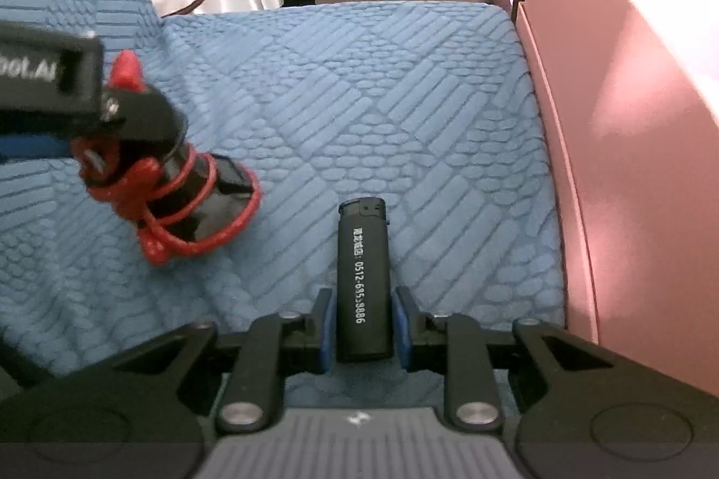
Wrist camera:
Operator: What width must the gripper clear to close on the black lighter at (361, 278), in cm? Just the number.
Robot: 2.0
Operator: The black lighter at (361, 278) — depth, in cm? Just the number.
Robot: 14.7
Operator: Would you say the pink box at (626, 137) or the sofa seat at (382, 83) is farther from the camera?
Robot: sofa seat
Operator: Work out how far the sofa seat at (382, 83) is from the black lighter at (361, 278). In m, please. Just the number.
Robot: 0.171
